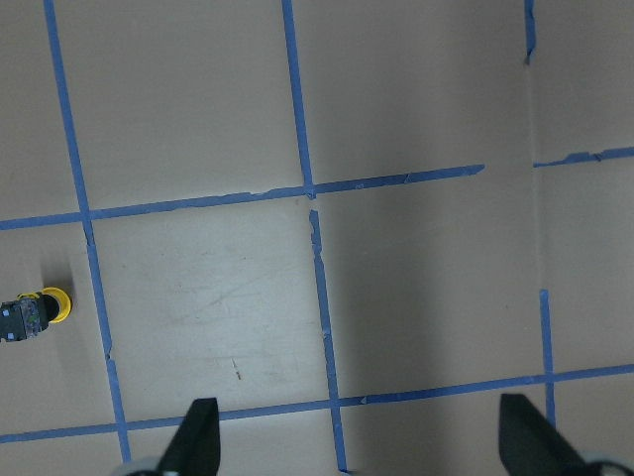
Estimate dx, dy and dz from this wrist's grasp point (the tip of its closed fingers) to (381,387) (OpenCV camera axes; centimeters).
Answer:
(5.7, 10.6, 35.1)

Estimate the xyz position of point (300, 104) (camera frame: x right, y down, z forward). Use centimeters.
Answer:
(-2.0, -13.9, 47.3)

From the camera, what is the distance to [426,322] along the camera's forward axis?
50.2 centimetres

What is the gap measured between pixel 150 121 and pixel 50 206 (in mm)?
140

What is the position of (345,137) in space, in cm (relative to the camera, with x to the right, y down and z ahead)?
(2.6, -10.7, 47.8)

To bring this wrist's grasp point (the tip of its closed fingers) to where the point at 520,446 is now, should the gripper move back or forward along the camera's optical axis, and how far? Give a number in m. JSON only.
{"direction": "back", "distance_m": 0.031}

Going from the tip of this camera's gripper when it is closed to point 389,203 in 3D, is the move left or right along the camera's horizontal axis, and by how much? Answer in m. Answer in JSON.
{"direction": "right", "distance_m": 0.062}

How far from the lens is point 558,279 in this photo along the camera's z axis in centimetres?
49.8

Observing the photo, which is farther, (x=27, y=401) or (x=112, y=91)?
(x=27, y=401)

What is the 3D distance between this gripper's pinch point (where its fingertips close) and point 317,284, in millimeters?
337

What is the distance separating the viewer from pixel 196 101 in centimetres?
47.2

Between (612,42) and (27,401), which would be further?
(27,401)

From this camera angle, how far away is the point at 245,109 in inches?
18.64

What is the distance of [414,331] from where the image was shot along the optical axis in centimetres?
50.4

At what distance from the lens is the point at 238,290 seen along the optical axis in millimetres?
497

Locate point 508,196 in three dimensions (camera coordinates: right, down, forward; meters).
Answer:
(0.200, -0.046, 0.487)

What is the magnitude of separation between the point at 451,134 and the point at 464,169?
3.9cm

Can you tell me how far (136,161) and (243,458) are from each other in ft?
1.143

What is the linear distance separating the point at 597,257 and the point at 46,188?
592mm

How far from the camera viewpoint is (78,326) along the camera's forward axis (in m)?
0.501

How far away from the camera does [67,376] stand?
0.507m

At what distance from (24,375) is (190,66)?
0.382 m

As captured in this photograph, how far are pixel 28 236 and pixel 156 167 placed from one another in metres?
0.157

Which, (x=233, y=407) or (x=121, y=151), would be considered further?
(x=233, y=407)

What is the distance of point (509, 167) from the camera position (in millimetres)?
483
